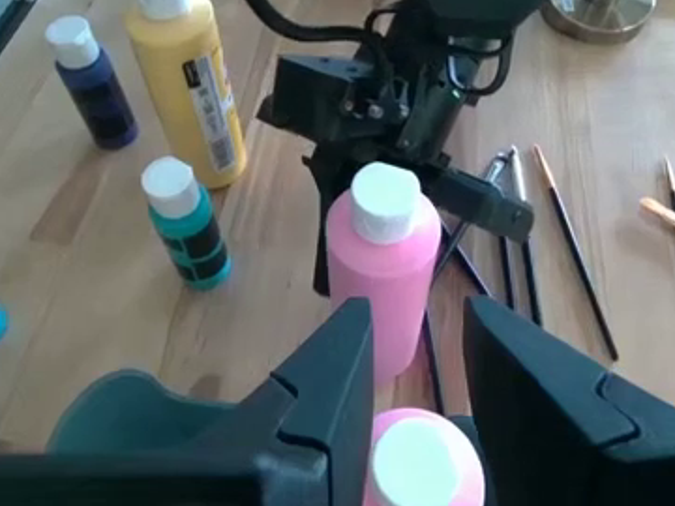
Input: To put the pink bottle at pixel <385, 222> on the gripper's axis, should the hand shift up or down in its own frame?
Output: Down.
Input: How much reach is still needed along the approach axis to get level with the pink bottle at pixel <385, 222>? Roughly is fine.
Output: ~13 centimetres.
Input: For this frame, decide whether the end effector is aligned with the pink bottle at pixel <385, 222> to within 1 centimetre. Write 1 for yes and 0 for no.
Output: 0
